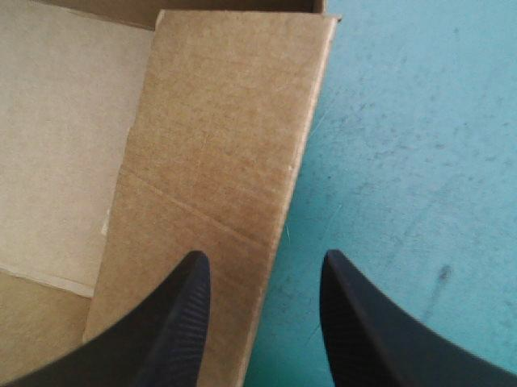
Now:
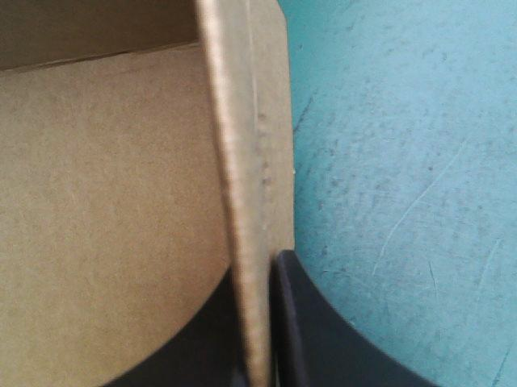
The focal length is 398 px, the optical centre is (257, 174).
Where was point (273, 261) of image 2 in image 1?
on the gripper
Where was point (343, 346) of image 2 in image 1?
on the gripper
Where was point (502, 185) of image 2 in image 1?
[343, 155]
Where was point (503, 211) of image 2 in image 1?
[341, 178]
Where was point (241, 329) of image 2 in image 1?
on the gripper
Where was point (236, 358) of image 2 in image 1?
on the gripper
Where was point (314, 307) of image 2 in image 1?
on the gripper
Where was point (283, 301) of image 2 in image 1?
on the gripper
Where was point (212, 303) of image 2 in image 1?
on the gripper
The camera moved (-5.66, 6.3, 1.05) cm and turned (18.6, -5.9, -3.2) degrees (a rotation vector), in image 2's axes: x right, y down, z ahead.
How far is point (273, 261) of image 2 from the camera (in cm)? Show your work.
Match in image 1: it moves with the camera, so can't triangulate
Depth ≈ 10.9 cm
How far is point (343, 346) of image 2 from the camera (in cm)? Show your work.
Match in image 1: it moves with the camera, so can't triangulate
Depth ≈ 7.1 cm
